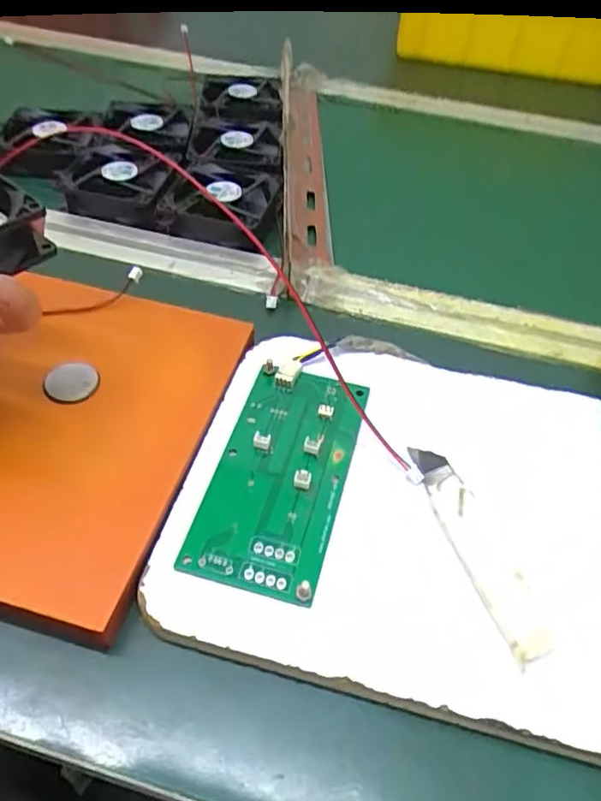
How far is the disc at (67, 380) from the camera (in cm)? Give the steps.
Endpoints: (43, 382), (99, 382)
Actual size: about 3.1 cm
Size in pixels = 99 - 43 = 56 px
Focal length: about 610 px
Depth = focal length * actual size / size in pixels = 610 * 3.1 / 56 = 33.8 cm
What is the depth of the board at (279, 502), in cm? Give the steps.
Endpoints: (302, 372), (241, 589)
Actual size: about 11.6 cm
Size in pixels = sqrt((302 - 241)^2 + (589 - 372)^2) = 225 px
Depth = focal length * actual size / size in pixels = 610 * 11.6 / 225 = 31.4 cm
